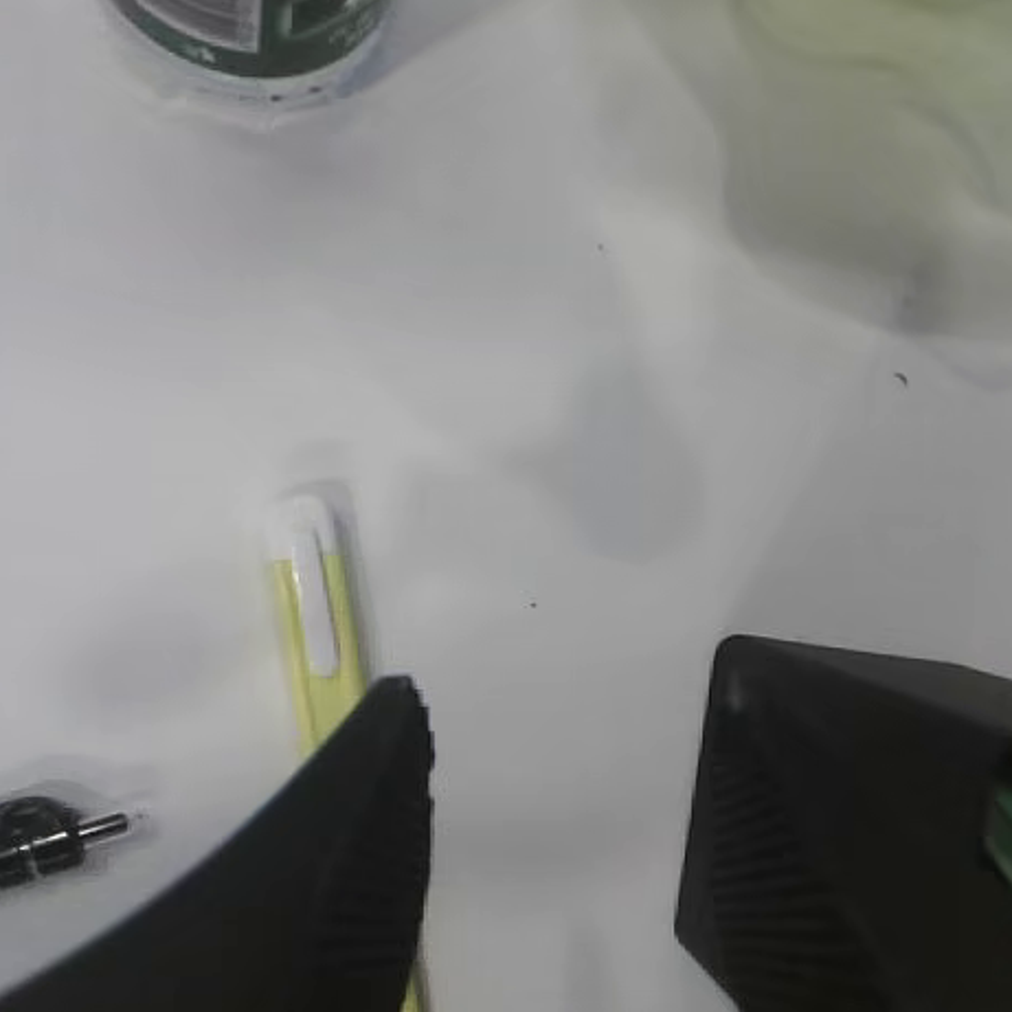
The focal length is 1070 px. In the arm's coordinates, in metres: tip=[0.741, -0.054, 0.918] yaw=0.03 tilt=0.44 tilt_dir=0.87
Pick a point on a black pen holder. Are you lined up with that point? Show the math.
Black pen holder: at (925, 852)
Where the gripper would land: (387, 540)
Offset right in the picture ≈ 0.013 m
Offset up in the picture ≈ 0.002 m
Picture right, in the arm's axes = (cos(yaw), sin(yaw)) = (cos(0.03), sin(0.03)) = (1.000, 0.030)
Picture up, in the arm's axes = (-sin(yaw), cos(yaw)) = (-0.030, 1.000)
Move = offset right × picture right + offset up × picture up = 0.013 × (1.000, 0.030) + 0.002 × (-0.030, 1.000) = (0.013, 0.002) m
New position = tip + move = (0.741, -0.054) + (0.013, 0.002) = (0.754, -0.052) m
Length of the move = √(0.013² + 0.002²) = 0.013 m
Lined up (within 0.02 m)? 0.013 < 0.02, so yes
